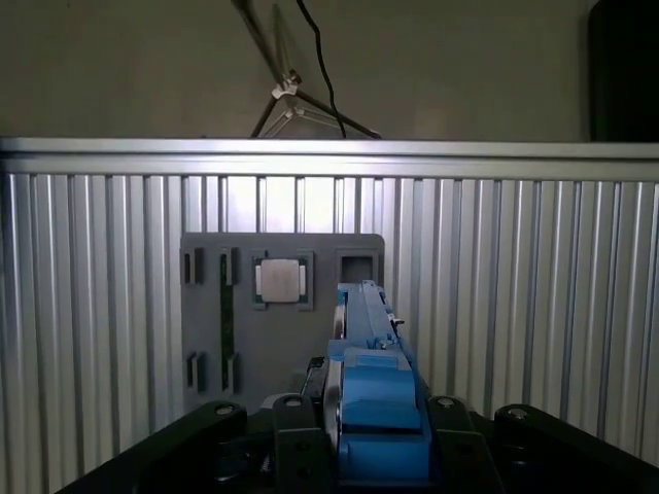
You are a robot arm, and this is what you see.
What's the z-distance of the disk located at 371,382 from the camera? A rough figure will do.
10 centimetres
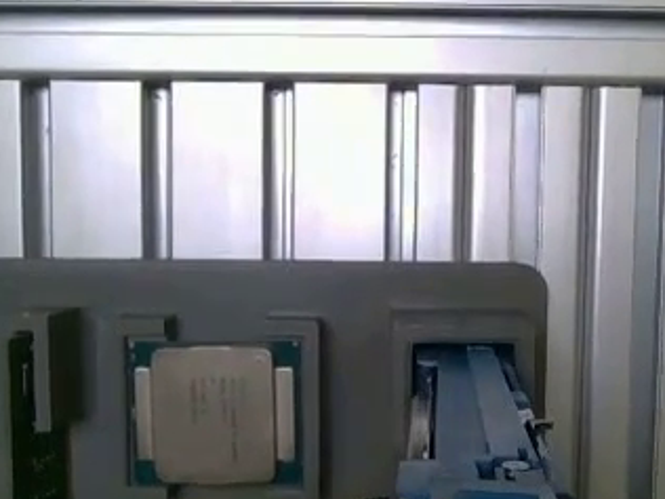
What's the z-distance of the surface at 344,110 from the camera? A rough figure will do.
26 centimetres
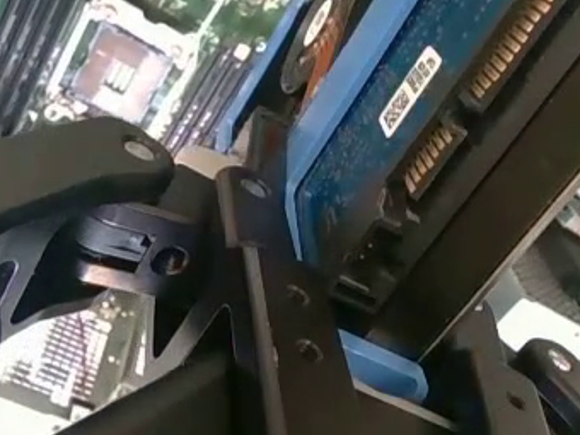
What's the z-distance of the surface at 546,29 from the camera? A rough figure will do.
9 centimetres
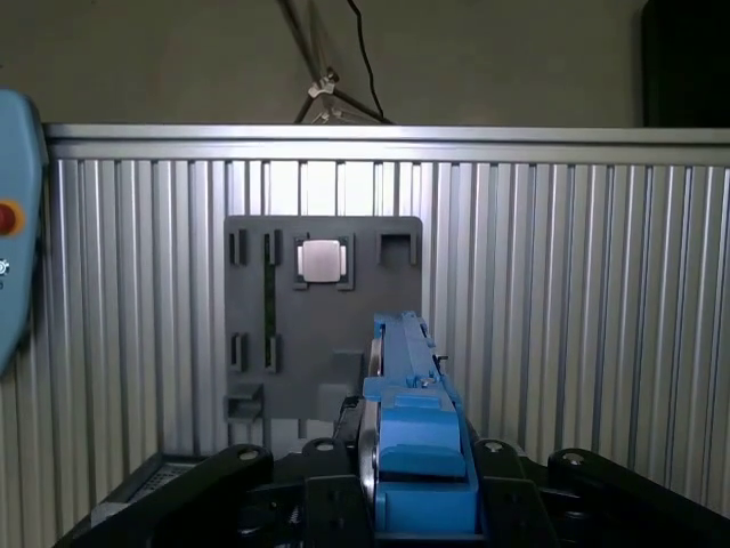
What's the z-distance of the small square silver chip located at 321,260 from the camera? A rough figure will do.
45 centimetres
